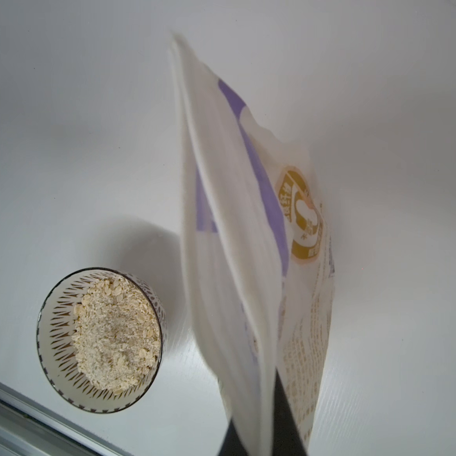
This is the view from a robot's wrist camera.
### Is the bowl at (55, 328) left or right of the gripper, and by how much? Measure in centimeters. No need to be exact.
19 cm left

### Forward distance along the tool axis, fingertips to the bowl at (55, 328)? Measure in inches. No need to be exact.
roughly 4 in

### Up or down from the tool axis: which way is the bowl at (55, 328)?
down

